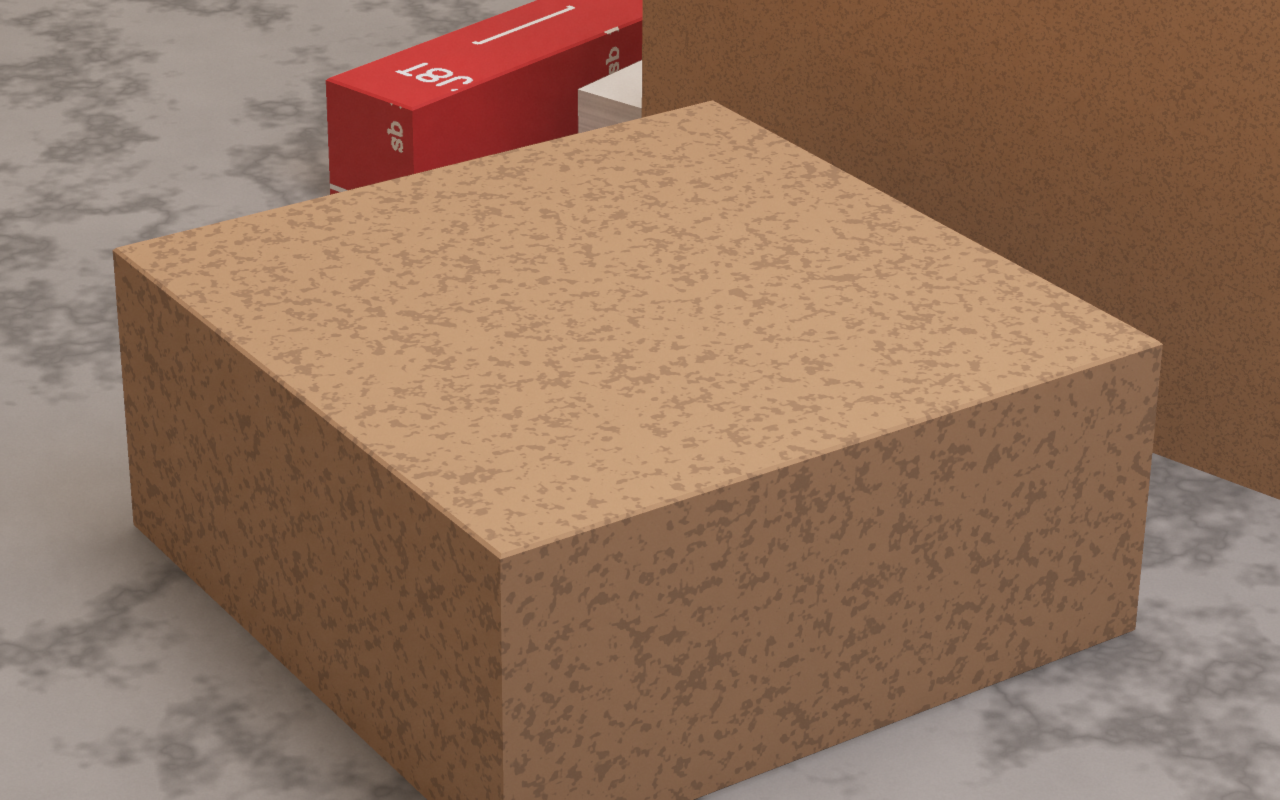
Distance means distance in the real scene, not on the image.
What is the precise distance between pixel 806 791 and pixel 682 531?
0.081 m

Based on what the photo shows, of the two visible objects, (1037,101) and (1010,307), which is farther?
(1037,101)

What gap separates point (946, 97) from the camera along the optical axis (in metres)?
0.889

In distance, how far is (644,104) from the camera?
0.970 meters

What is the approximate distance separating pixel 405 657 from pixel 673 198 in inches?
6.92

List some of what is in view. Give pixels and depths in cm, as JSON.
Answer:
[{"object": "box", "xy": [632, 457], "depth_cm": 70.3}]

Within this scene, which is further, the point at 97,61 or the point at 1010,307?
the point at 97,61

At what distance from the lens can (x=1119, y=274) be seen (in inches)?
34.24

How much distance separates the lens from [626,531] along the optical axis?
0.681 meters

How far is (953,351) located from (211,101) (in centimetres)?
44.2

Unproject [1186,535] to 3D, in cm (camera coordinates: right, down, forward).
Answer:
(14.9, 3.7, 84.2)

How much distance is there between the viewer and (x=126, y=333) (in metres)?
0.809

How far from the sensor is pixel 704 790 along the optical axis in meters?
0.728

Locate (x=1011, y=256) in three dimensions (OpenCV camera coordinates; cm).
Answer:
(10.7, -4.1, 89.3)

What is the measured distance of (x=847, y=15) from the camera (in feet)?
2.962

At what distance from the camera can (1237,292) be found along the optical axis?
0.845 meters

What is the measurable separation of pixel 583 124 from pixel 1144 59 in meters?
0.242

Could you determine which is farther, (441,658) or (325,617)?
(325,617)
